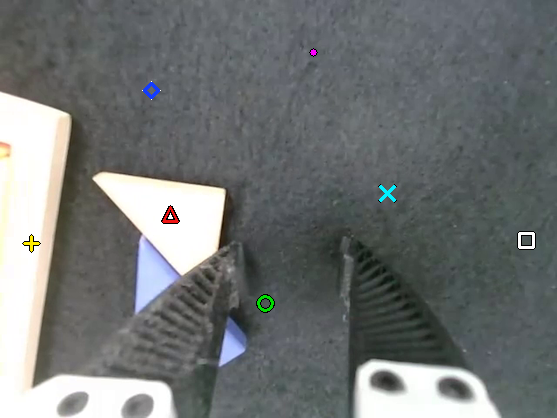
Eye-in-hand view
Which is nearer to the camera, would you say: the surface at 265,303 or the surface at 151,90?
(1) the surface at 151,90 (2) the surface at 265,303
(1) the surface at 151,90

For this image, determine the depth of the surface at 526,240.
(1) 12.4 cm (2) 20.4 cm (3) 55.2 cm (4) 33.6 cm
(1) 12.4 cm

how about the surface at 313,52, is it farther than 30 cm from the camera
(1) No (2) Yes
(1) No

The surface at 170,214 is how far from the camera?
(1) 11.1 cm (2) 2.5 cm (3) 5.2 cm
(1) 11.1 cm

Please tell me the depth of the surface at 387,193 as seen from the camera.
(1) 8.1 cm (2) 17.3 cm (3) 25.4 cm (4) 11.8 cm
(4) 11.8 cm

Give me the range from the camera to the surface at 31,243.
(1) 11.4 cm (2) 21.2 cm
(1) 11.4 cm

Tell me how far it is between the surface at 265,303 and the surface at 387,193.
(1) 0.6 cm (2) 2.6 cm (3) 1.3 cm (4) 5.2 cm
(4) 5.2 cm

